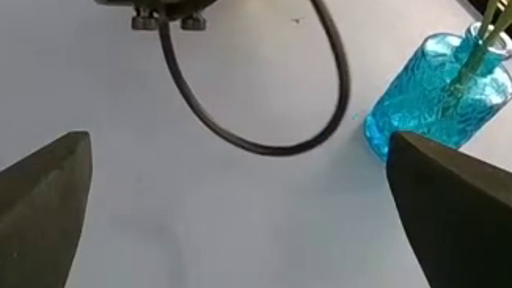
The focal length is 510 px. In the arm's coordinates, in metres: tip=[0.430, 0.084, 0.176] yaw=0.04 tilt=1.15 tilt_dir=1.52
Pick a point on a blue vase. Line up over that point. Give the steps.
Blue vase: at (442, 96)
Going straight down, the gripper lands: below the image
Error right in the image ≈ 0.163 m
Error up in the image ≈ 0.150 m
Image right, in the arm's axes = (cos(yaw), sin(yaw)) = (cos(0.04), sin(0.04)) = (0.999, 0.040)
Image up, in the arm's axes = (-sin(yaw), cos(yaw)) = (-0.040, 0.999)
Move = error right × image right + error up × image up = 0.163 × (0.999, 0.040) + 0.150 × (-0.040, 0.999) = (0.157, 0.156) m
Goal = tip + move = (0.430, 0.084) + (0.157, 0.156) = (0.587, 0.240) m
Distance to move = √(0.157² + 0.156²) = 0.221 m
Lined up before moving (within 0.02 m)? 0.221 ≥ 0.02, so no
